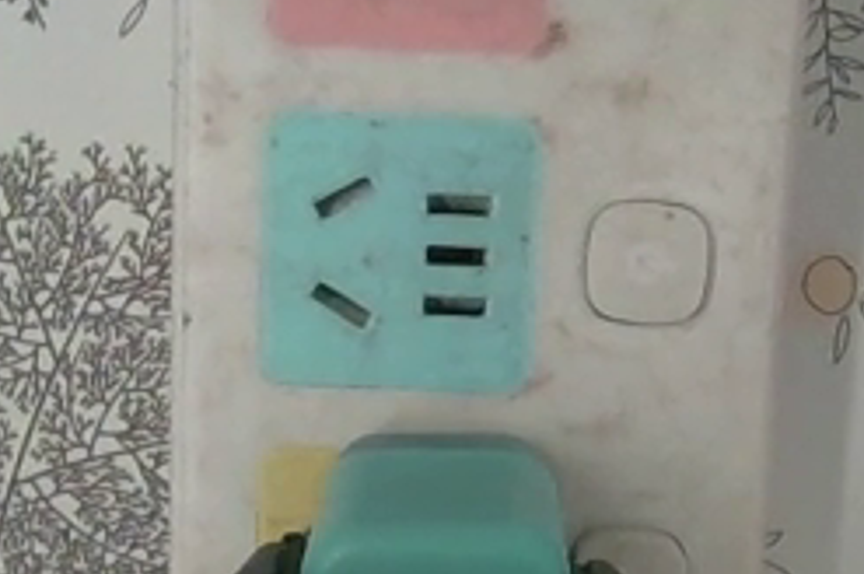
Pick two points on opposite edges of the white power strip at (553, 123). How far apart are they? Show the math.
Physical size ≈ 7.5 cm
Opposite edges: (181, 115), (789, 129)
Size in pixels = √((789 − 181)² + (129 − 115)²) = 608 px
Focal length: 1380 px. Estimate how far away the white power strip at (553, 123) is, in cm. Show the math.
Depth = focal length × physical size ÷ size in pixels = 1380 × 7.5 ÷ 608 = 17.0 cm
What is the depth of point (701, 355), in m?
0.175
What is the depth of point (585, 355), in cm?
17.5
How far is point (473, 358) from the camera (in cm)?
17.5
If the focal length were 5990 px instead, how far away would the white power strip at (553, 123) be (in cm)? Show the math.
Depth = focal length × physical size ÷ size in pixels = 5990 × 7.5 ÷ 608 = 73.9 cm
